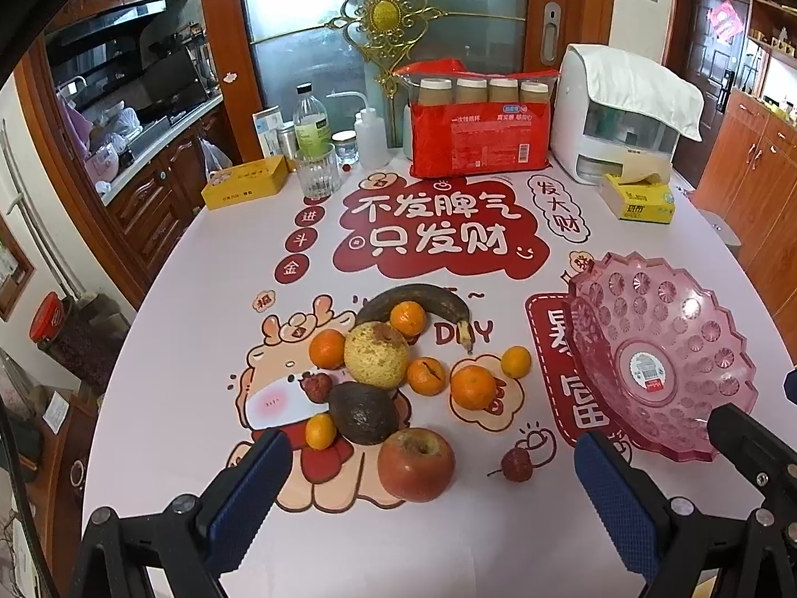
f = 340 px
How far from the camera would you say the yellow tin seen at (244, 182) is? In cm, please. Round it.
Approximately 58 cm.
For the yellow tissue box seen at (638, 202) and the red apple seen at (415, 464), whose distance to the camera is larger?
The yellow tissue box.
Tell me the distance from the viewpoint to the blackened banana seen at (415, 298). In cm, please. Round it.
Approximately 40 cm.
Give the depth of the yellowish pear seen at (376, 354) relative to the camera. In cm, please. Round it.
Approximately 32 cm.
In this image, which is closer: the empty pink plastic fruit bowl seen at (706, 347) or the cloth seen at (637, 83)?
The empty pink plastic fruit bowl.
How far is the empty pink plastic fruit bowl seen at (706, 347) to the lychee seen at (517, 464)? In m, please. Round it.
Approximately 0.31 m.
